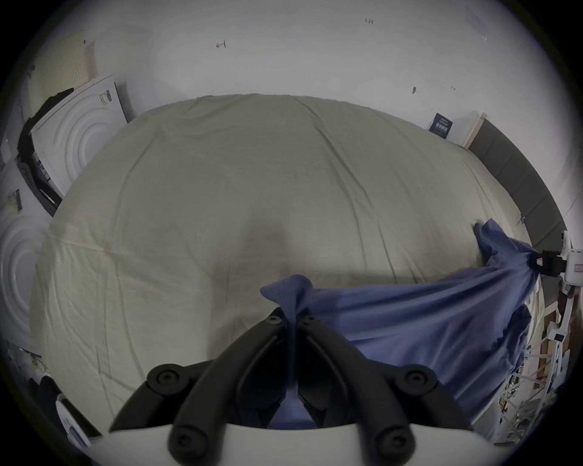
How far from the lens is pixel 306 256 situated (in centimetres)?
19.3

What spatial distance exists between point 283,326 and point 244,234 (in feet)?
0.453

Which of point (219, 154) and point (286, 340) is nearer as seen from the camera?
point (286, 340)

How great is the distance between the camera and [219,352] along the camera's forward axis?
0.431 feet

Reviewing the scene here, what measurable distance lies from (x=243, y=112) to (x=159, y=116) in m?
0.381

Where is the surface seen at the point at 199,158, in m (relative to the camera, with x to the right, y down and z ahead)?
(-0.174, -0.141, 0.274)

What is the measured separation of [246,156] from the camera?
282 mm

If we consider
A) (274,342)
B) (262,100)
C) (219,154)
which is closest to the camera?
(274,342)

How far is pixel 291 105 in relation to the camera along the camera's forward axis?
0.470 metres

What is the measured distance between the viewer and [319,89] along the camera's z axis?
63.4 centimetres

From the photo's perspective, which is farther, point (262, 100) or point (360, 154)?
point (262, 100)

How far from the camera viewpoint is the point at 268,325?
0.082 meters

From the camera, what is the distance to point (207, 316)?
0.148 metres

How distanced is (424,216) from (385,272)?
15.5 centimetres

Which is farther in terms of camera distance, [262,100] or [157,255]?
[262,100]

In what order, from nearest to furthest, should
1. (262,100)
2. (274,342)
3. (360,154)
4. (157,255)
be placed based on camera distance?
(274,342), (157,255), (360,154), (262,100)

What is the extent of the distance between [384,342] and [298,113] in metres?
0.555

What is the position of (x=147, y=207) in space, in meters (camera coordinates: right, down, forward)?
(-0.227, -0.041, 0.208)

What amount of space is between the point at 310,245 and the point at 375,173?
0.208 metres

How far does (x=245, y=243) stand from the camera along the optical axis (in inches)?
7.68

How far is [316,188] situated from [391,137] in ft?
1.286

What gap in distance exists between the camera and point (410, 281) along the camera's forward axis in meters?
0.186

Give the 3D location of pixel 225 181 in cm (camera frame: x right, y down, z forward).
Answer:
(-10.1, -8.0, 24.4)
